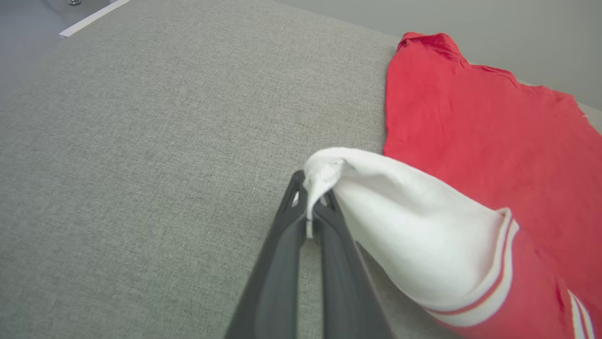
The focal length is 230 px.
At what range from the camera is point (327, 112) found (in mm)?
225

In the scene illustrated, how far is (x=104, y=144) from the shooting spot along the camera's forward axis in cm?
17.6

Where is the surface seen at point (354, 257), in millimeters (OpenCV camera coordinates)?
(15, 27, 63)

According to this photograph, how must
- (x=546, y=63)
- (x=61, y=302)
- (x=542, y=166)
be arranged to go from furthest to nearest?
(x=546, y=63), (x=542, y=166), (x=61, y=302)

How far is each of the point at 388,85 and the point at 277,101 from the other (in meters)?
0.130

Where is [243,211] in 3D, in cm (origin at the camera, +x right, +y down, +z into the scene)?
(-4.1, 3.5, 16.6)

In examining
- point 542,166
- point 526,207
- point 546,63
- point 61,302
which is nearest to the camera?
point 61,302

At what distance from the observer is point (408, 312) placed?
150 mm

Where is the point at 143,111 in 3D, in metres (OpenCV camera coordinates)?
(-0.136, -0.044, 0.197)

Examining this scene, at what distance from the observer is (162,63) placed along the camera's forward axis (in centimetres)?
23.3

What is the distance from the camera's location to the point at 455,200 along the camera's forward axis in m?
0.116

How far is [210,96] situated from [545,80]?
2.561 ft

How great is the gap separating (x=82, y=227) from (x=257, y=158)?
0.414 feet

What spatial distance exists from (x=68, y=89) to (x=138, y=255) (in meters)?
0.177

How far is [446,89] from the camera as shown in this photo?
26.8 centimetres

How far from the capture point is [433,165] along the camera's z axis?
0.208 meters

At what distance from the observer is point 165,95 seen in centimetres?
21.0

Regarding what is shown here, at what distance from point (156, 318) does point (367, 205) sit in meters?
0.140

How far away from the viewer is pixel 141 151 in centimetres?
17.7

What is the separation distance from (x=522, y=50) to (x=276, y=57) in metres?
0.616

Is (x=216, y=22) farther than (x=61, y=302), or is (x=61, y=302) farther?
(x=216, y=22)

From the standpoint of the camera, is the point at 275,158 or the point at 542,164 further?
the point at 542,164
